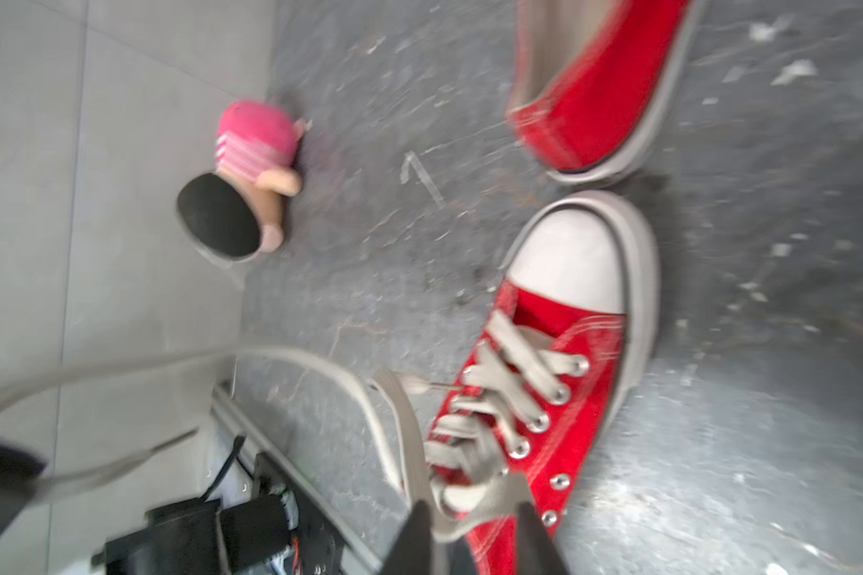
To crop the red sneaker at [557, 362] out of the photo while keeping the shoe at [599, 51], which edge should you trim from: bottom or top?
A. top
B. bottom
B.
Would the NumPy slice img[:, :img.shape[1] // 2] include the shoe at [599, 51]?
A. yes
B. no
B.
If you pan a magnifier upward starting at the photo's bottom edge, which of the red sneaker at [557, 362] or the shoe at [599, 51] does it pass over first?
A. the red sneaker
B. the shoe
A.
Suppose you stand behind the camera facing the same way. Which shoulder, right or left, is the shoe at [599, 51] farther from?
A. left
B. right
A.
